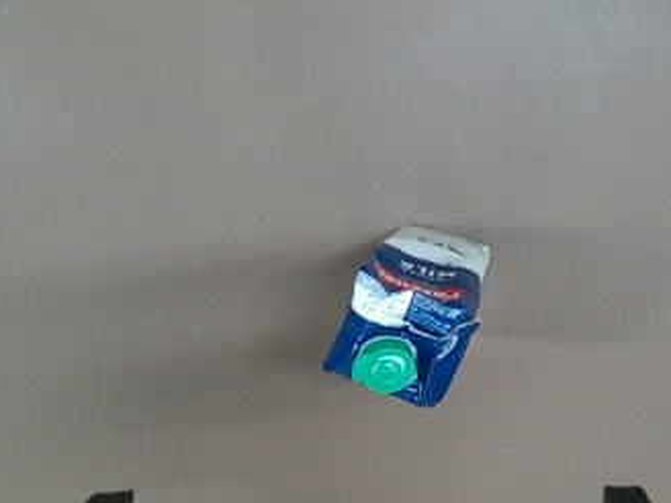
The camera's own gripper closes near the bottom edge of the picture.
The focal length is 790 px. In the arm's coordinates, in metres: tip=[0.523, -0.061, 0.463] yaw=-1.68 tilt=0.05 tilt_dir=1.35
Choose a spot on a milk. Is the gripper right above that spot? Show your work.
Milk: pixel (414, 326)
Where the gripper would land: (431, 228)
Offset right in the picture ≈ -0.005 m
Offset up in the picture ≈ -0.031 m
Picture right, in the arm's axes = (cos(yaw), sin(yaw)) = (cos(-1.68), sin(-1.68)) = (-0.109, -0.994)
Picture up, in the arm's axes = (-sin(yaw), cos(yaw)) = (0.994, -0.109)
Move = offset right × picture right + offset up × picture up = -0.005 × (-0.109, -0.994) + (-0.031) × (0.994, -0.109) = (-0.030, 0.008) m
New position = tip + move = (0.523, -0.061) + (-0.030, 0.008) = (0.493, -0.053) m
Distance to move = √((-0.030)² + 0.008²) = 0.031 m
Lined up (within 0.02 m)? 0.031 ≥ 0.02, so no
